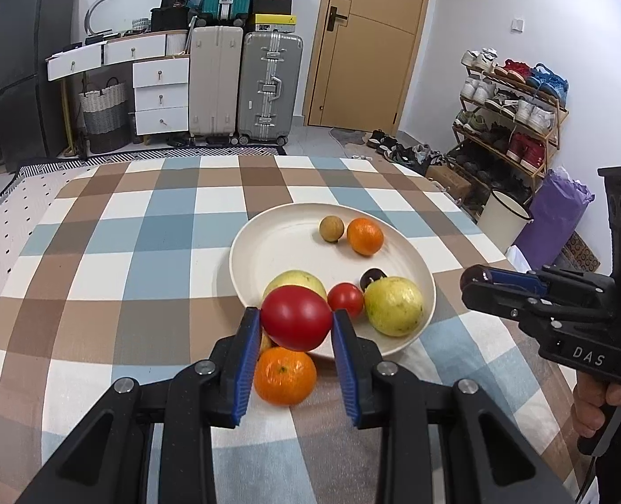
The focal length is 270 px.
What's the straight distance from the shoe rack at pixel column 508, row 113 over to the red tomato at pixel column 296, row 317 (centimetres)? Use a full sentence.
In the real scene, the shoe rack at pixel column 508, row 113 and the red tomato at pixel column 296, row 317 are separated by 194.2 centimetres, point to point.
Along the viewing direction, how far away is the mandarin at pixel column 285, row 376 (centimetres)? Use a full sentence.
Seen from the camera, the mandarin at pixel column 285, row 376 lies at a depth of 19.3 centimetres.
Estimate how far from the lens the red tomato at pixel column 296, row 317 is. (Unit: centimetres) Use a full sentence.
The camera sees the red tomato at pixel column 296, row 317 at a depth of 12.4 centimetres.
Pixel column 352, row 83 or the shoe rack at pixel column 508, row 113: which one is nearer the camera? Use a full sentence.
Looking at pixel column 352, row 83 and the shoe rack at pixel column 508, row 113, what sits nearer the lens is the shoe rack at pixel column 508, row 113.
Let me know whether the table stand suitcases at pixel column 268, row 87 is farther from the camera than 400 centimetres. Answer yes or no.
No
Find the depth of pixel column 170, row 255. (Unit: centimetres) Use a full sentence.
From the lens, pixel column 170, row 255 is about 31.1 centimetres away.
